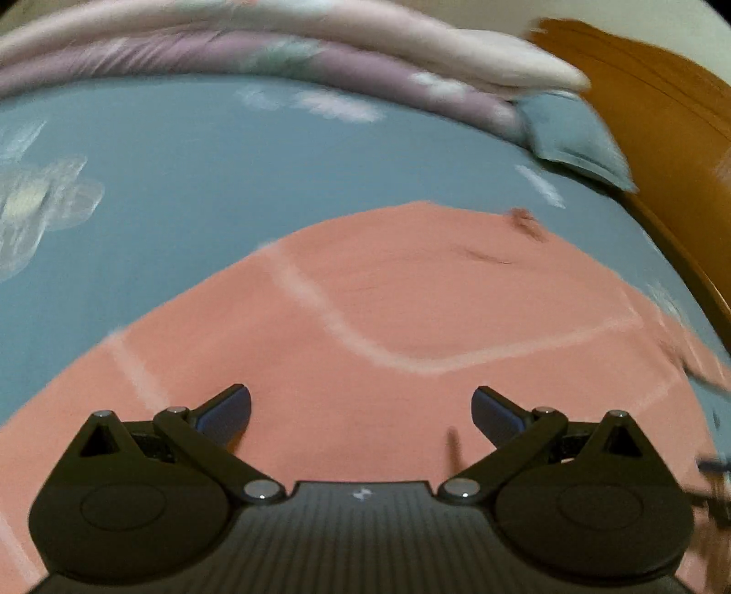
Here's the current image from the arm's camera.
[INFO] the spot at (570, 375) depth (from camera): 242 millimetres
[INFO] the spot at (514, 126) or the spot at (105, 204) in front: The spot at (105, 204)
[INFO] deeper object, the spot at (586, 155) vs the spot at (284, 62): The spot at (586, 155)
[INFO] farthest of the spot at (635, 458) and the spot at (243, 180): The spot at (243, 180)
